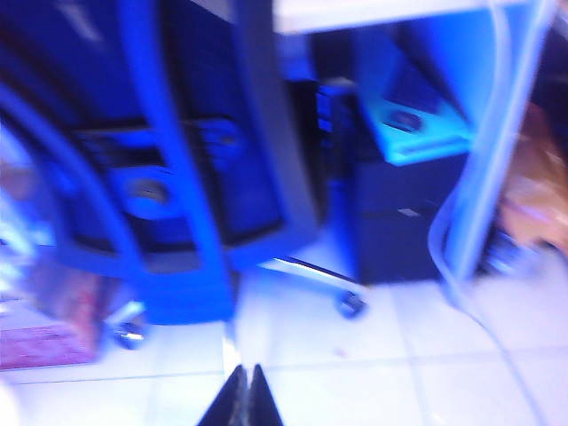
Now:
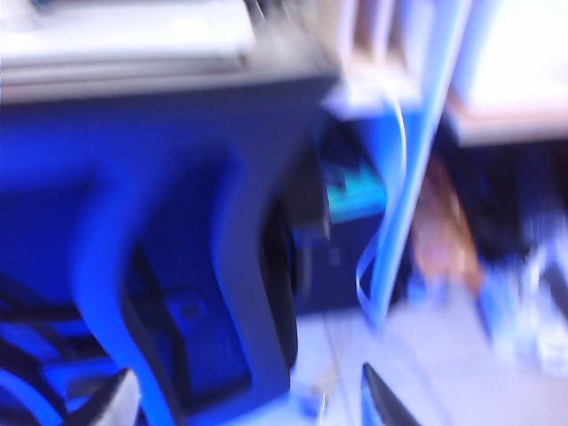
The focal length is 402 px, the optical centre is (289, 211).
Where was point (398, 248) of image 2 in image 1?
[485, 203]
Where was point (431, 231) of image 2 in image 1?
[526, 188]
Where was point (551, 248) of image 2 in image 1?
out of view
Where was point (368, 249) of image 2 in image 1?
[448, 206]
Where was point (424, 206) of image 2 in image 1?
[518, 160]
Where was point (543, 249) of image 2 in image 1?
out of view
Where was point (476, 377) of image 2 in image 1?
out of view
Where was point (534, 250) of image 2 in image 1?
out of view
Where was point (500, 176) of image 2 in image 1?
out of view
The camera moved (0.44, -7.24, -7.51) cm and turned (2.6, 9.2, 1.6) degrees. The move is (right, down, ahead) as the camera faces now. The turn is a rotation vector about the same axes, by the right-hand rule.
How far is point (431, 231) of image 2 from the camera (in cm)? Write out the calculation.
In image 1: (526, 188)
Lens distortion: small
With the camera's turn undone = (526, 188) rotated by (-2.6, -9.2, -1.6) degrees = (445, 202)
Disparity in y = 202 - 231 = -29 px
Pixels from centre = 202 - 211 = -9 px
Depth = (focal length · move down - pixels from centre · move ahead) / disparity = (402 · (-7.24) - (-9) · (-7.51)) / (-29) = (-2910.48 - 67.59) / (-29) = -2978.07 / (-29) = 102.7 cm
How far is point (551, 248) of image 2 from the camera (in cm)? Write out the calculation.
In image 1: out of view, so can't triangulate
Depth by eye ≈ 109.6 cm
